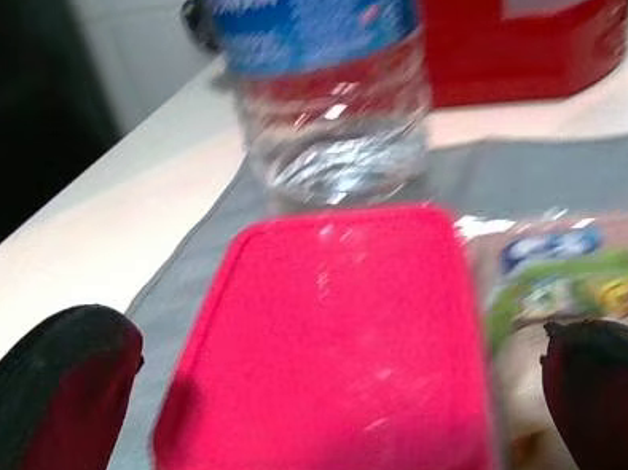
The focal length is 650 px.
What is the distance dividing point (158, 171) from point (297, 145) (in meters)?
0.232

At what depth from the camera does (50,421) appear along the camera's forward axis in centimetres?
6.6

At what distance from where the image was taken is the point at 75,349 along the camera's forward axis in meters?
0.078

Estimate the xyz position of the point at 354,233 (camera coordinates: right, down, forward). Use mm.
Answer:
(10, 0, 161)

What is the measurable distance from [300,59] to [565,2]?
226mm

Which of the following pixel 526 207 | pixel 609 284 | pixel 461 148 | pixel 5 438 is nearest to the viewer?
pixel 5 438

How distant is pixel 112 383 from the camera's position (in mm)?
88

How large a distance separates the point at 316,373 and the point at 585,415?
1.93 inches

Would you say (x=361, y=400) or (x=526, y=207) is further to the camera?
(x=526, y=207)

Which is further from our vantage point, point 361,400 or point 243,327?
point 243,327

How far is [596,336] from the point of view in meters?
0.088

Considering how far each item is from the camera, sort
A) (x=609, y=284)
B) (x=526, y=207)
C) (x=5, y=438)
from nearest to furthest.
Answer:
(x=5, y=438) < (x=609, y=284) < (x=526, y=207)

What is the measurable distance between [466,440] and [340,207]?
10.2 cm

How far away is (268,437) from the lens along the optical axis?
110 millimetres

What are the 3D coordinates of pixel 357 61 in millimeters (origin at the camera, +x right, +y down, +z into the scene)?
(12, -46, 178)

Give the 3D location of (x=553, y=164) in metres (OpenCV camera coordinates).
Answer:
(0.106, -0.031, 0.293)

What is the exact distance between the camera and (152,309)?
26.0cm

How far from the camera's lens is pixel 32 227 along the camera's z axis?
0.365 metres

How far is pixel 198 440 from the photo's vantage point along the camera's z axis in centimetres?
11.3

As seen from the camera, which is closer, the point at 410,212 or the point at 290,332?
the point at 290,332

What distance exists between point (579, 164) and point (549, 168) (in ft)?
0.040

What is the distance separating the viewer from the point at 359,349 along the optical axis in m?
0.125

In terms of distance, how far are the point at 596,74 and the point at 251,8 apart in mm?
267
